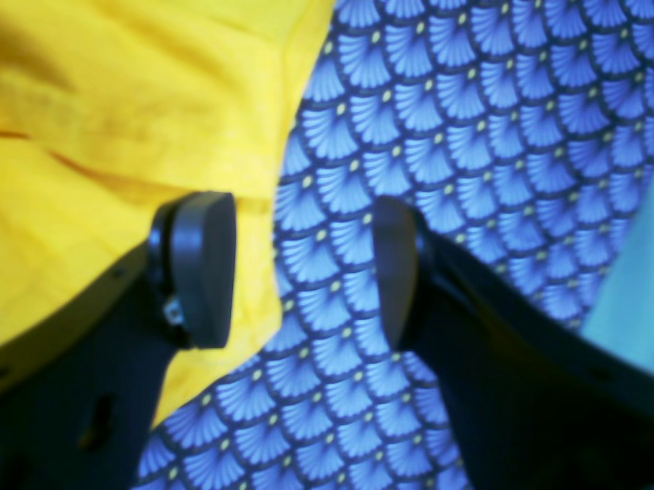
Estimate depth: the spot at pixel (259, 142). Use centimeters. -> Its depth is about 16.9 centimeters.
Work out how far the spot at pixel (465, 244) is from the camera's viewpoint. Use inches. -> I'd say 8.9 inches.
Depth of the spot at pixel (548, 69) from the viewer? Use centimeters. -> Around 22.9 centimeters.
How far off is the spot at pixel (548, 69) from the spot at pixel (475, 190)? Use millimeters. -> About 85 millimeters.
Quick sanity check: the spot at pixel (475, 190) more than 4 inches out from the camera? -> Yes
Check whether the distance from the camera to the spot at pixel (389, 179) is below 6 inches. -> No
